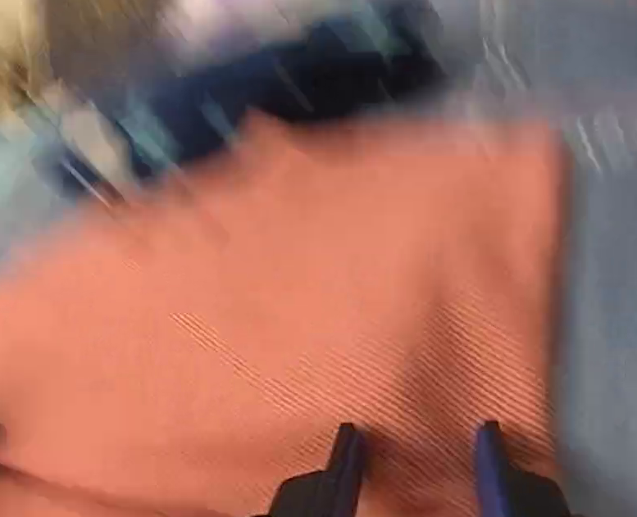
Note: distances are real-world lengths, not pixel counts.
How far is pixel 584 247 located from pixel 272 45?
8.32 inches

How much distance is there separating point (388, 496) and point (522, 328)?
2.14 inches

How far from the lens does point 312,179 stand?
0.206m

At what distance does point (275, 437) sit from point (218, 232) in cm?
10.2

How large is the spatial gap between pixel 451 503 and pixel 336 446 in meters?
0.028

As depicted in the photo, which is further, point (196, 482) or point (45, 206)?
point (45, 206)

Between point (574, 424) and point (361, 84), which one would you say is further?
point (361, 84)

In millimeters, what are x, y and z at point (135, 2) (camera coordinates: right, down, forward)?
(-427, -564, 954)

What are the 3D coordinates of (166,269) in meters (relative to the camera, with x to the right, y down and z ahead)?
(-0.061, 0.004, 0.195)

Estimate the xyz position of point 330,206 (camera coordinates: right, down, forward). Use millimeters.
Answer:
(4, -19, 183)

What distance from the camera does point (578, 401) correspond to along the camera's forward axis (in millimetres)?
104

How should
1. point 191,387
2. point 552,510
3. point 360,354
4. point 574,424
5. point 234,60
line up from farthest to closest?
point 234,60 → point 191,387 → point 360,354 → point 574,424 → point 552,510

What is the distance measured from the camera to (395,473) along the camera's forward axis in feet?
0.346

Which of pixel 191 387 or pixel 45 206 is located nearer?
pixel 191 387

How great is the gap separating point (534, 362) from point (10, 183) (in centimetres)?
70.5

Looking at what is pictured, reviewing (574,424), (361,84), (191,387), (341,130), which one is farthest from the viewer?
(361,84)

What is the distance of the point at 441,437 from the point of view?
10.5 cm

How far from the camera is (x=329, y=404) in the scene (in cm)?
12.1

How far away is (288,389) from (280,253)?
0.057 m

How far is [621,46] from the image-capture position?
1.143 feet

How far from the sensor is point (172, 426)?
14.3cm

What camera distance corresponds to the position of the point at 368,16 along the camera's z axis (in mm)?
319

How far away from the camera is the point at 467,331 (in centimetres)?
12.3
